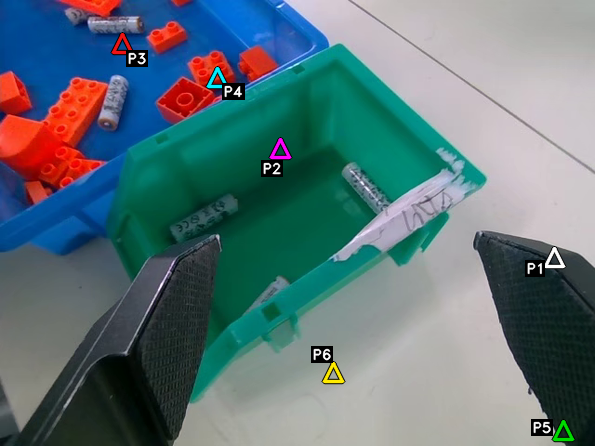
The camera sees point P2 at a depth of 9.7 inches.
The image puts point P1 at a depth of 2.9 inches.
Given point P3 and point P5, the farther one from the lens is point P3.
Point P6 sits 8.1 inches from the camera.
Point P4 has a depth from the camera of 11.4 inches.
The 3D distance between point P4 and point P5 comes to 11.5 inches.
